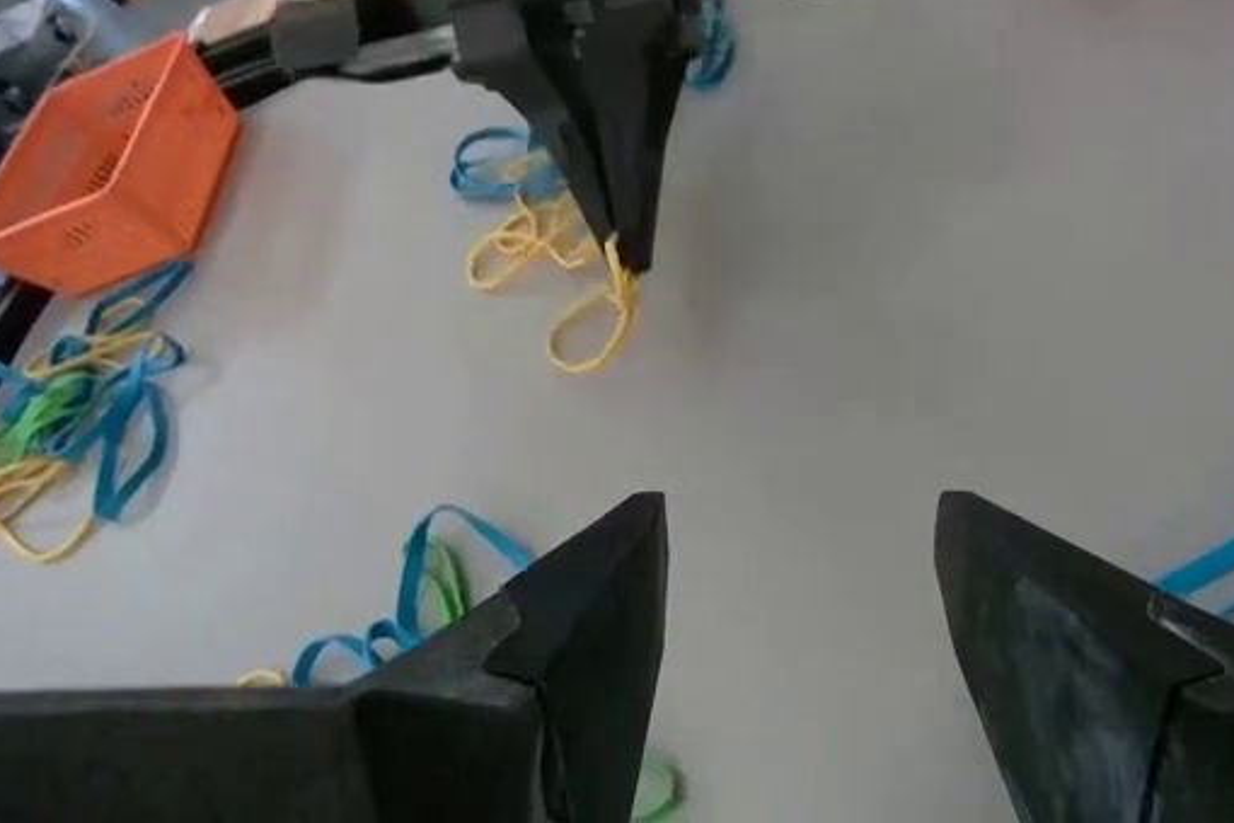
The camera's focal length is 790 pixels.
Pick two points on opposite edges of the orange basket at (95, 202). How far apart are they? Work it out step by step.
Physical span ≈ 16.1 cm
Edge pixels: (46, 286), (194, 53)
Apparent span = sqrt((194 - 46)^2 + (286 - 53)^2) = 276 px
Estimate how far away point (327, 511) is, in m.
0.308
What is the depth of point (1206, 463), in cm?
21.0
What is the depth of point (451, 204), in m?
0.387
